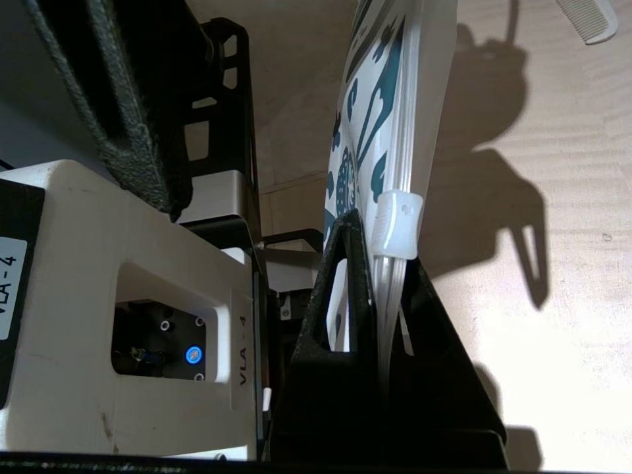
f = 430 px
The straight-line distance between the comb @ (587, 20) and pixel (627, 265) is 0.17 m.
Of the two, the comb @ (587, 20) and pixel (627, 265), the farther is the comb @ (587, 20).
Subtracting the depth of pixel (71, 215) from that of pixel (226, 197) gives 0.23 m.
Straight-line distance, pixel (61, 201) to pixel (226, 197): 0.24 m.
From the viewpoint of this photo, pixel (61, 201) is 0.20 m away.
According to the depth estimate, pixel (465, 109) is 0.29 m from the camera.
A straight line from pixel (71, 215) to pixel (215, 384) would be 0.17 m long.
